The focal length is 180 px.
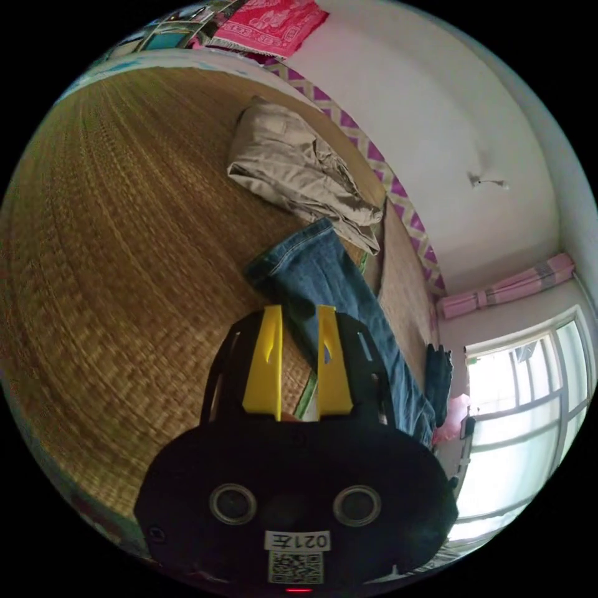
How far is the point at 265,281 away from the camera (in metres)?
0.197

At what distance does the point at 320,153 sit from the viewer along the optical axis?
351 mm

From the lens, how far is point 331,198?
28.0 cm

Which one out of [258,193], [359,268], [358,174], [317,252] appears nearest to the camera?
[258,193]

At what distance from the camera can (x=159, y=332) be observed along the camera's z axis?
0.115 m

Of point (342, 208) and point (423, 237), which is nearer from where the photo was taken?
point (342, 208)

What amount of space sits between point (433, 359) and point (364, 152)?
1.760m

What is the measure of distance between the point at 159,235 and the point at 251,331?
13.8 cm

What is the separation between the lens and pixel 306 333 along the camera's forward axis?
21.8 centimetres

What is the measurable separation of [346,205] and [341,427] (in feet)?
1.192

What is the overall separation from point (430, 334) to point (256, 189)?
1382 millimetres

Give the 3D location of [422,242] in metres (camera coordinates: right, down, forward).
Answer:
(1.274, -0.670, 1.582)

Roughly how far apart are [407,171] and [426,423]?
192.7 cm

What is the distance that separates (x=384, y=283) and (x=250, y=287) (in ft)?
1.510

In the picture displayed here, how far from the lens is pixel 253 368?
7.7cm

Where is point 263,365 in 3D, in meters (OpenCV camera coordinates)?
(-0.018, 0.028, 0.079)

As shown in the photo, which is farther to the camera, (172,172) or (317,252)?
(317,252)

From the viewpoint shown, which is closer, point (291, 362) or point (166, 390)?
point (166, 390)

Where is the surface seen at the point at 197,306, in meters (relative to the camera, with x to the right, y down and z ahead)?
(-0.095, 0.001, 0.143)

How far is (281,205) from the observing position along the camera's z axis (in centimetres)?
24.7

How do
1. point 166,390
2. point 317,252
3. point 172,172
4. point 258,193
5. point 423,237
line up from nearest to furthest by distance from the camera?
point 166,390, point 172,172, point 258,193, point 317,252, point 423,237

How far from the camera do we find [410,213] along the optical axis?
144.5cm

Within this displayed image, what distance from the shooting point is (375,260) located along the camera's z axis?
1.797 feet
